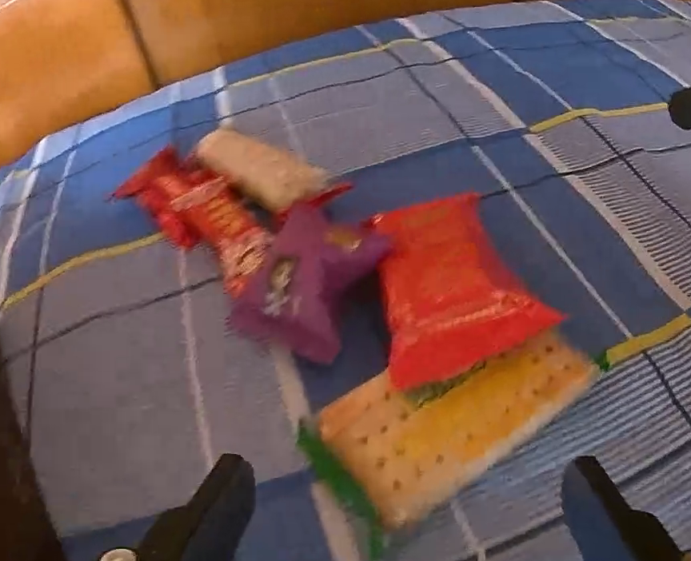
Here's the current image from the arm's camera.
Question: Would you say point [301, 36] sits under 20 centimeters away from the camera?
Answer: No

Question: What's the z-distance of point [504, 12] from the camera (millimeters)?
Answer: Approximately 416 millimeters

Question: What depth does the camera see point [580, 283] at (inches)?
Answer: Approximately 7.9 inches

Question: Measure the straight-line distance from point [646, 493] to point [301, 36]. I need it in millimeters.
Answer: Approximately 463 millimeters

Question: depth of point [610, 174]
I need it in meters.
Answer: Approximately 0.245 meters

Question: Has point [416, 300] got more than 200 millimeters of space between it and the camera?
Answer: No

